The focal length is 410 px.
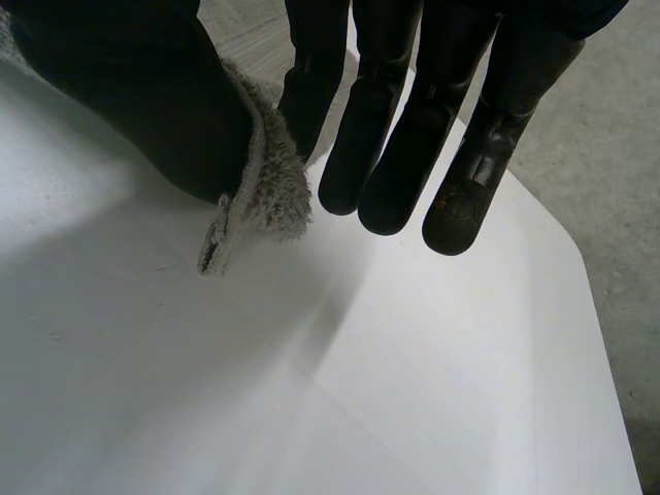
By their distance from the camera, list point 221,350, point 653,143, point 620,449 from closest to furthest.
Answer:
point 221,350, point 620,449, point 653,143

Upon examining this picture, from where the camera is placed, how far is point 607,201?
588mm

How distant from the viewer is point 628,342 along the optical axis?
677 millimetres

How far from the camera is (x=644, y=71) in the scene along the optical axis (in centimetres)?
50.5

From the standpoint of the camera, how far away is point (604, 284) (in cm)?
64.6

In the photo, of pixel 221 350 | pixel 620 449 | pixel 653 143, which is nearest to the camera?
pixel 221 350

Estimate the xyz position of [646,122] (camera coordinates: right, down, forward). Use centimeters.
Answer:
(41.9, -16.0, 52.7)

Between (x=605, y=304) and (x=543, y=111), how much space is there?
338 millimetres

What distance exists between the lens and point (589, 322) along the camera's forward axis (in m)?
0.443

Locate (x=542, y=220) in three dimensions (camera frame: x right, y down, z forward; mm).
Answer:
(302, -33, 564)

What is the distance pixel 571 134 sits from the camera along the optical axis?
1.857 feet

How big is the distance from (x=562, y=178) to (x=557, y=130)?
0.241 ft

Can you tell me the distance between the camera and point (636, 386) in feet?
2.340

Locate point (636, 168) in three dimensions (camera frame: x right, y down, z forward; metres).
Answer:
(0.429, -0.104, 0.555)

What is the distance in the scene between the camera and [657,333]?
651mm

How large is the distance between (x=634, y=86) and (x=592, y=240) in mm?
225

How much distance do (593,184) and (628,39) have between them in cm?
18.8

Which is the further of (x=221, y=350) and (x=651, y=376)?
(x=651, y=376)

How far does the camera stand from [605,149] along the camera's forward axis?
1.833 ft

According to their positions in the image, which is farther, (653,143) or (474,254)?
(653,143)

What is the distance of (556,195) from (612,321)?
24.6 centimetres

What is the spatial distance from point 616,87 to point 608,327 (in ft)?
1.283
